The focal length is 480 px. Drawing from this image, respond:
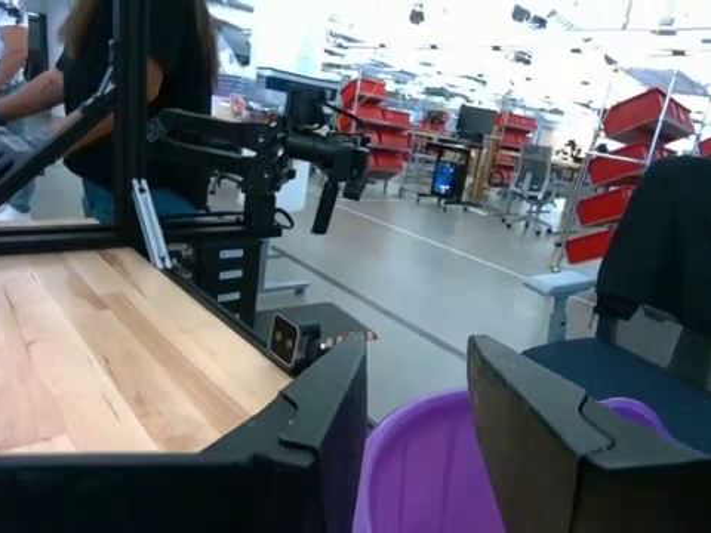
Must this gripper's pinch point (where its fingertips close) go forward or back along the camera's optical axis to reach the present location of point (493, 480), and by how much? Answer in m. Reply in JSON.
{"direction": "back", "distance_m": 0.021}

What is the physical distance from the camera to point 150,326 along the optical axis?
528mm

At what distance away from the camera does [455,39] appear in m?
5.030

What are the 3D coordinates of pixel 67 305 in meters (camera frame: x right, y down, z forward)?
(-0.322, 0.044, 0.547)

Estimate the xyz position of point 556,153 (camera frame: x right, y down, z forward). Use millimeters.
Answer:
(2198, -1241, 5152)

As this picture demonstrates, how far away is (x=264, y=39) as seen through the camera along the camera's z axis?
12.683 feet

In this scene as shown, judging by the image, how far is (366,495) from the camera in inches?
6.35

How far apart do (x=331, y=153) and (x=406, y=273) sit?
3.272 m

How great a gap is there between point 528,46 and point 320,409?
18.951ft

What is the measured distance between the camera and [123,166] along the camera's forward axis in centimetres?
75.3

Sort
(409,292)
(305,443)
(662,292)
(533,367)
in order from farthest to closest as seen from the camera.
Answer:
(409,292) > (662,292) > (533,367) > (305,443)

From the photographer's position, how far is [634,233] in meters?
1.337

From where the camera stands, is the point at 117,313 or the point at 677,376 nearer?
the point at 117,313

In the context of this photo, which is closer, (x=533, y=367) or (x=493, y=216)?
(x=533, y=367)

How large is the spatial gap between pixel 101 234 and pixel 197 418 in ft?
1.680

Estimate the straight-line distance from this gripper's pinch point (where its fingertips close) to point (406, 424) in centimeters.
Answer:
10.6

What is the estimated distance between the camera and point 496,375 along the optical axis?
8.4cm

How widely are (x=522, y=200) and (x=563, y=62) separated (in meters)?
1.495

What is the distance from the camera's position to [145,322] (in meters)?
0.538

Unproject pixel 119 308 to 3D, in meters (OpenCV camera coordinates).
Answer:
(-0.270, 0.048, 0.558)

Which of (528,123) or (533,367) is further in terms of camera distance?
(528,123)

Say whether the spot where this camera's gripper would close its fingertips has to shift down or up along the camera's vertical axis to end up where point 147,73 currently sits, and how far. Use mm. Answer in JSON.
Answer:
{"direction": "up", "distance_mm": 329}

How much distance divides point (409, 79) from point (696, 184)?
4.283 m

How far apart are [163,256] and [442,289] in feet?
10.643

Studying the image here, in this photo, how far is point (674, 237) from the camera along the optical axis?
4.124ft

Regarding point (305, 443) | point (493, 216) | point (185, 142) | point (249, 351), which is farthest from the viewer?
point (493, 216)

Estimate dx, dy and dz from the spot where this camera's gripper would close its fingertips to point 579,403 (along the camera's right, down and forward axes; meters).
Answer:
(0.019, 0.001, -0.038)
